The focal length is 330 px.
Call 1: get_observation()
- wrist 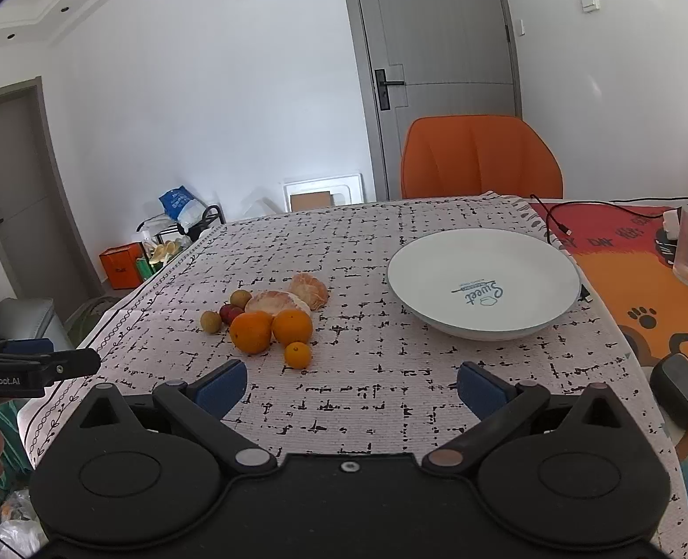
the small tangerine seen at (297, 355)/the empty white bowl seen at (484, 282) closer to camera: the small tangerine
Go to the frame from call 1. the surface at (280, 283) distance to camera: 0.431 m
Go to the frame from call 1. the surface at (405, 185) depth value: 0.798 m
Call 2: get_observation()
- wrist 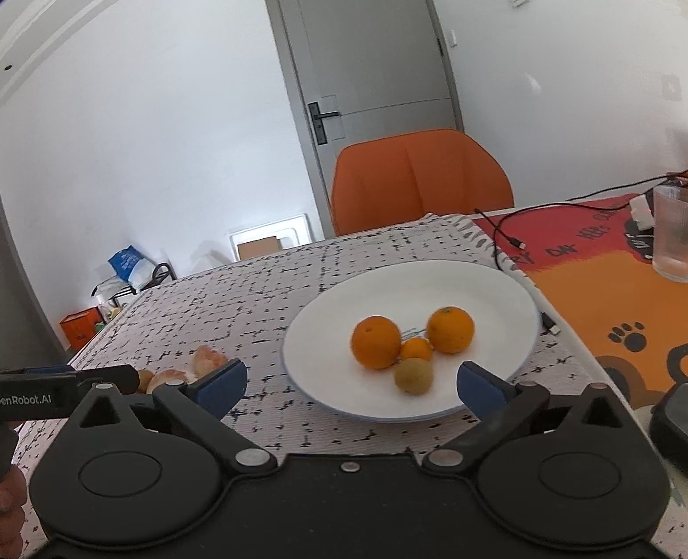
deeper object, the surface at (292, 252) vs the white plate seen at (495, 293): the surface at (292, 252)
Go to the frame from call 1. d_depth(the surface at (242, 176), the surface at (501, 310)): 1.610 m
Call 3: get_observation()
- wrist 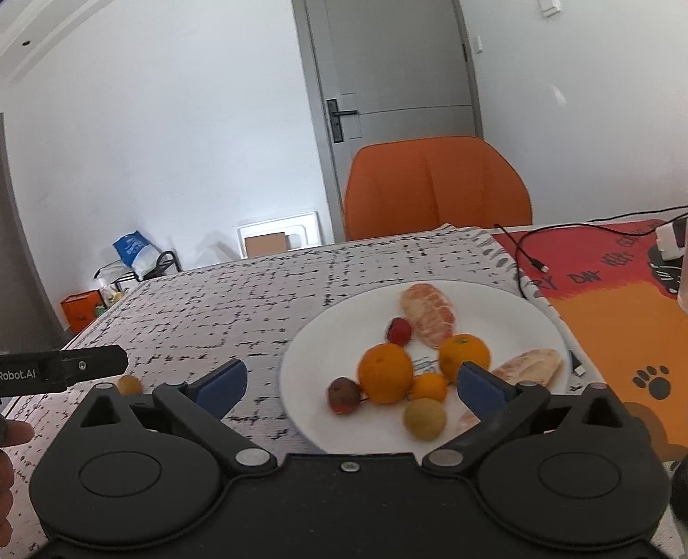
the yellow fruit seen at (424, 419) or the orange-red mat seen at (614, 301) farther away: the orange-red mat
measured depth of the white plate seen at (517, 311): 0.243 m
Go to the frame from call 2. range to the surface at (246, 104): 1.541 m
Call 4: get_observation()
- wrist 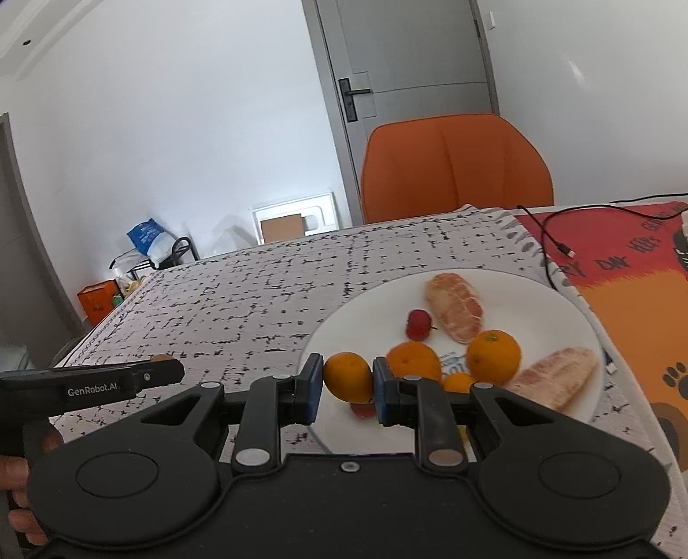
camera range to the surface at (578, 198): 0.920 m
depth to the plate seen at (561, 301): 0.208 m
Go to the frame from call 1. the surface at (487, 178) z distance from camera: 0.844 m
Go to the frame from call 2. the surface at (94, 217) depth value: 1.746 m
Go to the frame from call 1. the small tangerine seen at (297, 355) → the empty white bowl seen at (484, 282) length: 0.220 m
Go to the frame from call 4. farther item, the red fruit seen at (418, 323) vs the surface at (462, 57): the surface at (462, 57)
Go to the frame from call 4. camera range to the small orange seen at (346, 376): 0.122 m
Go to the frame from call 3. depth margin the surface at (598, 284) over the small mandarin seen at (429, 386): 0.114 m
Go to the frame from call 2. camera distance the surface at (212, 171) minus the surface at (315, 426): 1.467 m
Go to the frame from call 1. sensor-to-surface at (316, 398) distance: 0.256 m
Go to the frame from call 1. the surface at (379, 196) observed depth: 1.859 m
